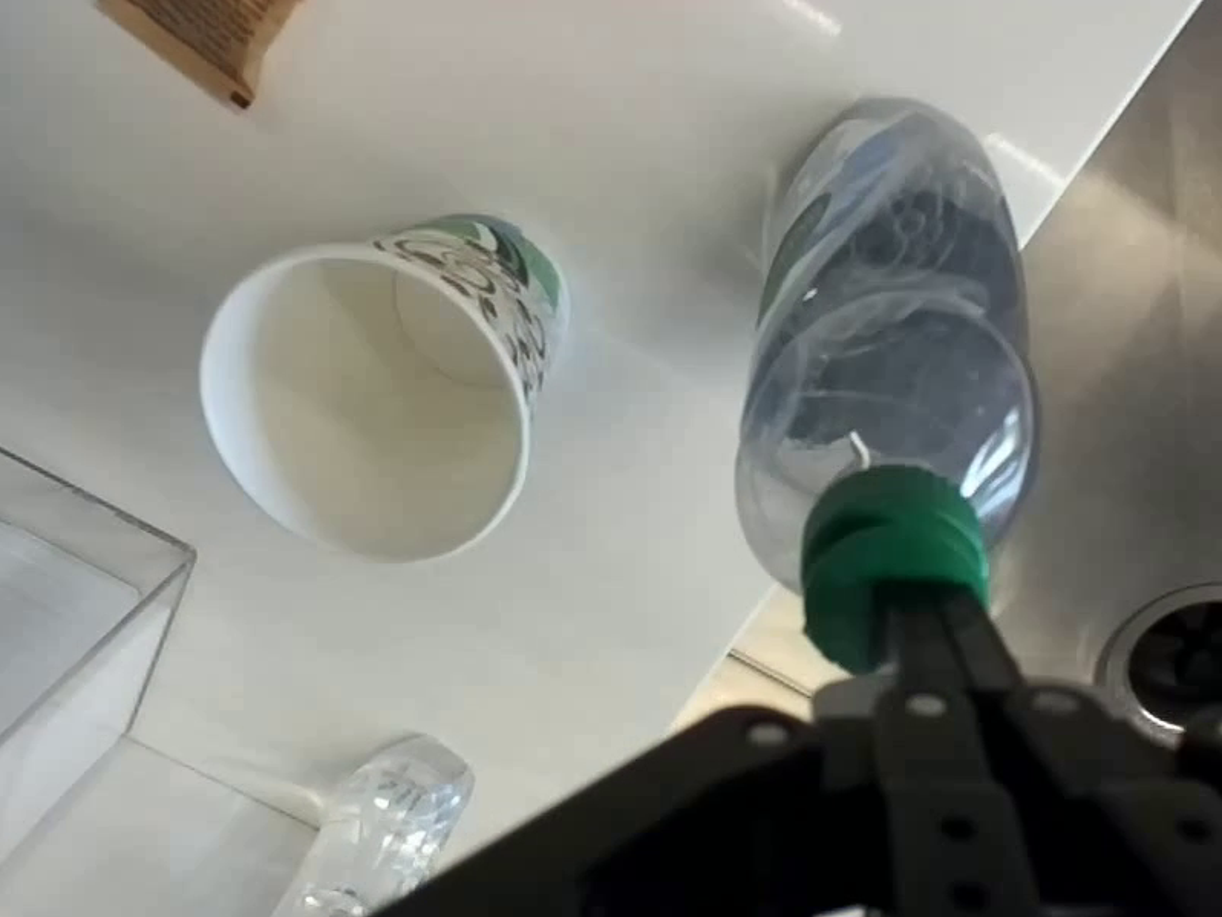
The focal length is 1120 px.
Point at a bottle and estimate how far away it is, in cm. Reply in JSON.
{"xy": [398, 801], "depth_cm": 48.2}
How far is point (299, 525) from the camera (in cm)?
31.3
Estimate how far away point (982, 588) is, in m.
0.168
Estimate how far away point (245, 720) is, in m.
0.500
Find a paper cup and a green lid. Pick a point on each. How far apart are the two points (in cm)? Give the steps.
Paper cup: at (385, 342), depth ≈ 38.0 cm
Green lid: at (896, 525), depth ≈ 17.6 cm
Difference across the image ≈ 15.6 cm
Depth difference = 38.0 − 17.6 = 20.4 cm
Distance = √(difference across the image² + depth difference²) = √(15.6² + 20.4²) = 25.7 cm
